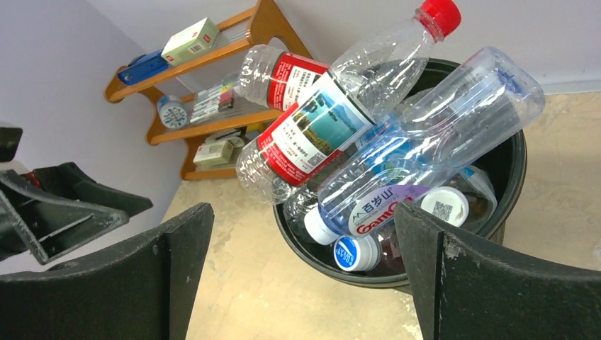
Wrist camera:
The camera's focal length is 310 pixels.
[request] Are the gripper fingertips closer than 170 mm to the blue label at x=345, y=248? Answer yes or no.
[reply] Yes.
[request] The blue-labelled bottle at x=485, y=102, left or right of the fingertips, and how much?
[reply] Right: 112 mm.
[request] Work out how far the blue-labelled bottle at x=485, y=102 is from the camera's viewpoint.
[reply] 187 mm.
